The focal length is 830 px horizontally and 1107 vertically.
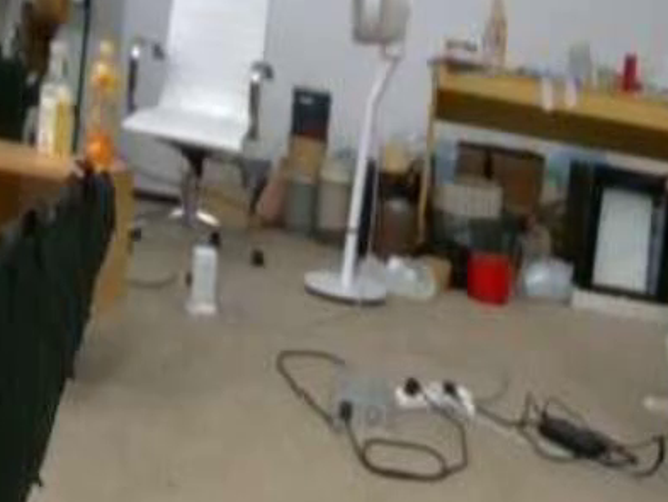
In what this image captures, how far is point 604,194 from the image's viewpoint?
12.539 feet

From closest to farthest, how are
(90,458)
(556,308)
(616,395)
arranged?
(90,458) < (616,395) < (556,308)

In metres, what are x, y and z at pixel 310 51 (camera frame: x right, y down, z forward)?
(-0.131, -0.864, 4.782)

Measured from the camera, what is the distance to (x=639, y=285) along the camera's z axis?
379.9 cm

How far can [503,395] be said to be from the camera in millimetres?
2347

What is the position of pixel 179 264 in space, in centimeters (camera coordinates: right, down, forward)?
(-58.4, 3.5, 322.0)

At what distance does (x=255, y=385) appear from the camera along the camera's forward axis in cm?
215.0

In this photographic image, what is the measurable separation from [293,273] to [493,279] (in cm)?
83.4

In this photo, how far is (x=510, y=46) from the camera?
15.530 feet

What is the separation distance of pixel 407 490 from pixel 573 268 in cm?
243.0

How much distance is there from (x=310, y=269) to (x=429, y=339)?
889 millimetres

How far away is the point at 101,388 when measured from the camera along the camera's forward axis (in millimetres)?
1965

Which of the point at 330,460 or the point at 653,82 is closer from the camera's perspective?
the point at 330,460

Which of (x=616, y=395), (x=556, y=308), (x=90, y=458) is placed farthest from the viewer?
(x=556, y=308)

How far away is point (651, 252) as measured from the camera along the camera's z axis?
3.805m

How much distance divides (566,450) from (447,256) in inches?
69.09

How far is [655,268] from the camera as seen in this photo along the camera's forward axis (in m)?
3.795

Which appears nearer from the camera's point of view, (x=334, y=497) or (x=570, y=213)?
(x=334, y=497)

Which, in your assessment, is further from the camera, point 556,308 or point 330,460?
point 556,308

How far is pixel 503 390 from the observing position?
7.912ft

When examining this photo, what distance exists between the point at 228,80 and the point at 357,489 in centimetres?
210.1

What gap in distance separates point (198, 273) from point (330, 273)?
0.907m

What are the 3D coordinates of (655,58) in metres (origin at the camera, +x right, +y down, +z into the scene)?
(1.881, -0.844, 4.712)
